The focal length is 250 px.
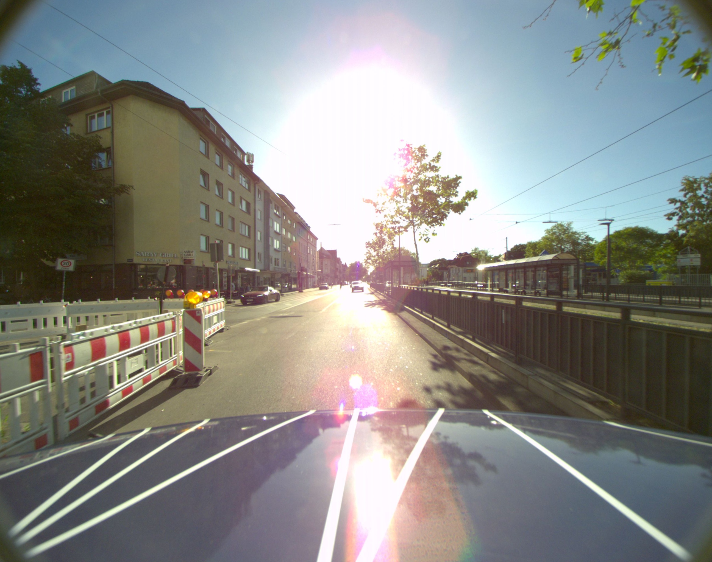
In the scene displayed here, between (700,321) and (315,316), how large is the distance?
14.2 metres

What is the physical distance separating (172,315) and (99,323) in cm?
188

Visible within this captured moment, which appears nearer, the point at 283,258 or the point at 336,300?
the point at 336,300

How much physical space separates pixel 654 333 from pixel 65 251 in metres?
26.2

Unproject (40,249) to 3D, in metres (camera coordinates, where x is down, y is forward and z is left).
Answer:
(-2.03, 14.83, 18.77)

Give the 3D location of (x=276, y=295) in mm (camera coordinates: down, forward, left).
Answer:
(986, 21656, 7018)

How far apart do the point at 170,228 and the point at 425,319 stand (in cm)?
1886

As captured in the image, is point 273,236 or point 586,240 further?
point 586,240

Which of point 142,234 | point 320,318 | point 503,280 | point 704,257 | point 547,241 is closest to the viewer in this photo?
point 320,318

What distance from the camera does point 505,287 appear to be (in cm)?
2540

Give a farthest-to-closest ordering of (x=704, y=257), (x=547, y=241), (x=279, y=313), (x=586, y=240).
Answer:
(x=547, y=241), (x=586, y=240), (x=704, y=257), (x=279, y=313)

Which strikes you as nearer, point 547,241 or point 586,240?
point 586,240

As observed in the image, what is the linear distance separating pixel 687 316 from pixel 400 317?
33.3 feet

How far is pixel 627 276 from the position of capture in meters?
32.9

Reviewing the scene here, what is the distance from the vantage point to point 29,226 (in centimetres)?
1331

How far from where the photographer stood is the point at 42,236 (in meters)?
13.7

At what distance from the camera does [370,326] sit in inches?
357

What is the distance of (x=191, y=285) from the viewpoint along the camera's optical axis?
19.4 metres

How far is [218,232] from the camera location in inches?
906

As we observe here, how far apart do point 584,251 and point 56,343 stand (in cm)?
9093

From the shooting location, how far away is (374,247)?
28.2m

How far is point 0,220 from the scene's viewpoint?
13270 mm

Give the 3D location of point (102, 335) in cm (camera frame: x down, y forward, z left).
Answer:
(161, 785, 799)
